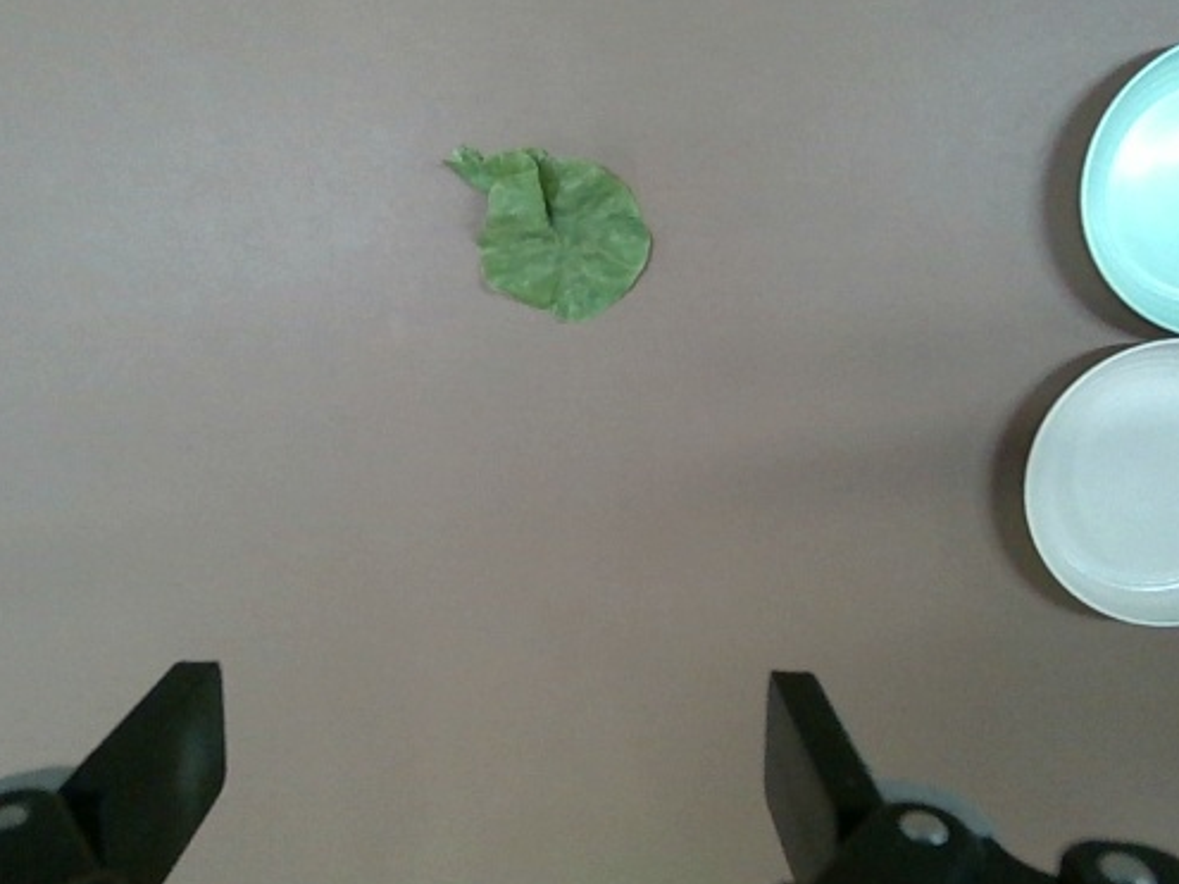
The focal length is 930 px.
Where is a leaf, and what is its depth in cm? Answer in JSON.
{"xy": [565, 244], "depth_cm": 62.6}
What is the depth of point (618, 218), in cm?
62.2
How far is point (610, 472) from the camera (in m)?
0.651
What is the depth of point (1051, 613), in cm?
65.4
